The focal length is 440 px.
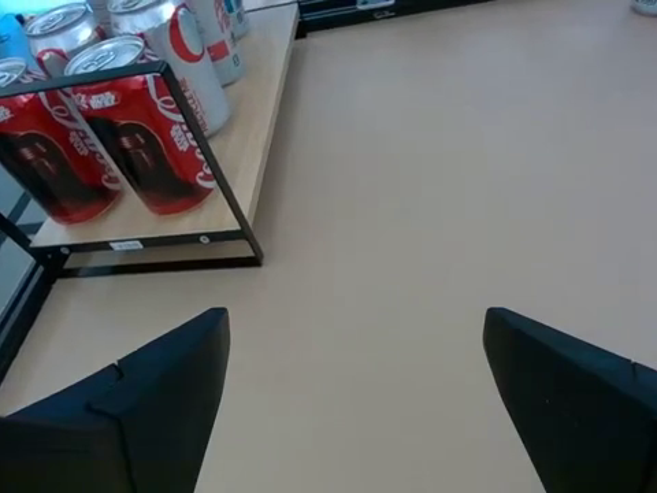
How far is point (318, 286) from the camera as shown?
340mm

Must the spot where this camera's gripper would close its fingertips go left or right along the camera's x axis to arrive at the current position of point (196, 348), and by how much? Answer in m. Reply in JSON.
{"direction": "left", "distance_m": 0.032}

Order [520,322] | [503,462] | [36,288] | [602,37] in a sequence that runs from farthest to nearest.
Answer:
[602,37] → [36,288] → [503,462] → [520,322]

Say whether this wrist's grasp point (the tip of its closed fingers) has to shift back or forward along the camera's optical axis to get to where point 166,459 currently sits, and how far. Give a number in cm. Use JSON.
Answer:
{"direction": "back", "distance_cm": 3.8}

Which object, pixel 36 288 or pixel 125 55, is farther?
pixel 36 288

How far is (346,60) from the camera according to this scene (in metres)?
0.538

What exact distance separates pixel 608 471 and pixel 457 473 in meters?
0.199

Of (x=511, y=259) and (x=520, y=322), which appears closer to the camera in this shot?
(x=520, y=322)

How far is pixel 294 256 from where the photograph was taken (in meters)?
0.363

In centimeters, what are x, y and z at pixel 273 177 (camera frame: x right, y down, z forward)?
(-5.4, -6.7, 42.9)

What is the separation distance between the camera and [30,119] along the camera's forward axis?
29.6 cm

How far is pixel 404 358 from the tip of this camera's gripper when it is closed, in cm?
19.5

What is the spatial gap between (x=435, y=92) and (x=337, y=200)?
0.175 meters

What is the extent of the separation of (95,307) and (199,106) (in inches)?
7.63

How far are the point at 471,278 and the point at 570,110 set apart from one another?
0.697 ft

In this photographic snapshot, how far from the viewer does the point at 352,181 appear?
1.329ft

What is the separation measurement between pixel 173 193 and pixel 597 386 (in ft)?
1.028

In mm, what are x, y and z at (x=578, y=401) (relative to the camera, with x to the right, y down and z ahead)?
(42, 26, 75)

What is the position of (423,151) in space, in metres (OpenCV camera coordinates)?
(0.087, -0.088, 0.413)

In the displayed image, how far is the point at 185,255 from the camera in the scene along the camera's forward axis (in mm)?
383

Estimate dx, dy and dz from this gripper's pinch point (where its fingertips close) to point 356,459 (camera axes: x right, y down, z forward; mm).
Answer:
(9, 105, 149)

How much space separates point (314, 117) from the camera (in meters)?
0.479

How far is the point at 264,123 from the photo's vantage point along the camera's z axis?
40.8 centimetres

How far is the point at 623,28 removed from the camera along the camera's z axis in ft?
1.568

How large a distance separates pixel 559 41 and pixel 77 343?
1.830 ft

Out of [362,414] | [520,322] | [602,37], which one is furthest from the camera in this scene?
[602,37]

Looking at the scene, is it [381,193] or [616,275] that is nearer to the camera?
[616,275]
